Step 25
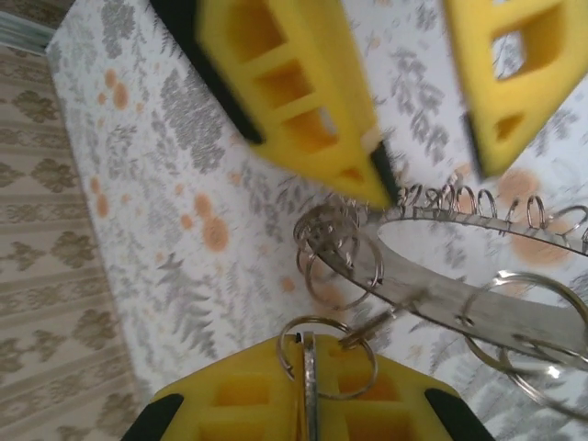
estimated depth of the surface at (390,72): 31.6 cm.
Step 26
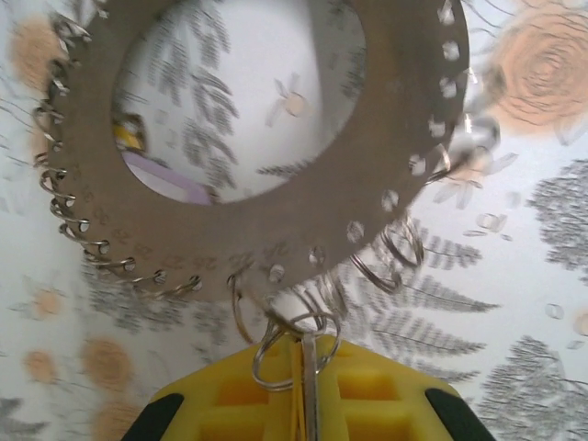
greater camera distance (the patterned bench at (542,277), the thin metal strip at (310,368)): The patterned bench.
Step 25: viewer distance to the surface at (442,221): 30.0 cm.
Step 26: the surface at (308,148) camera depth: 14.4 cm.
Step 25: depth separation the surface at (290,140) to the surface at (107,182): 49.9 cm.
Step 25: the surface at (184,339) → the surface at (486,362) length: 37.9 cm.
